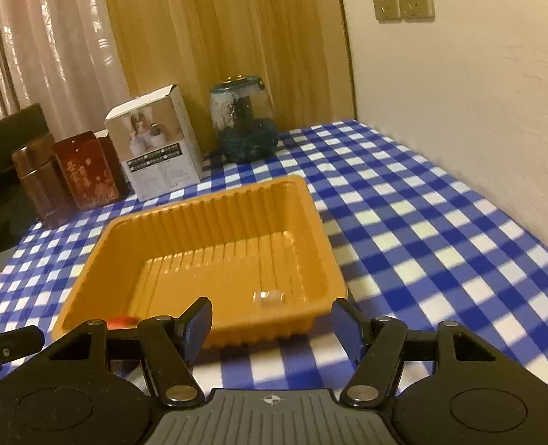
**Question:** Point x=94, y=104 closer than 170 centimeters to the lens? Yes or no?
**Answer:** yes

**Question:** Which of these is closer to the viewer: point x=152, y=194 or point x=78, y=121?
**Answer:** point x=152, y=194

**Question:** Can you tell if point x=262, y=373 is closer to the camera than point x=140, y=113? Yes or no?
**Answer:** yes

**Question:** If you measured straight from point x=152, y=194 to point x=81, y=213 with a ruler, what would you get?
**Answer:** about 18.9 centimeters

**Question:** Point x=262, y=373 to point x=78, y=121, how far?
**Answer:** about 157.5 centimeters

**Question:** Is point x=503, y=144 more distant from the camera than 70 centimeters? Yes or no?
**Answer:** no

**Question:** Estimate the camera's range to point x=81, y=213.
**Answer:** about 58.4 centimeters

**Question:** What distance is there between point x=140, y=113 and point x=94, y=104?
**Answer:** about 112.3 centimeters

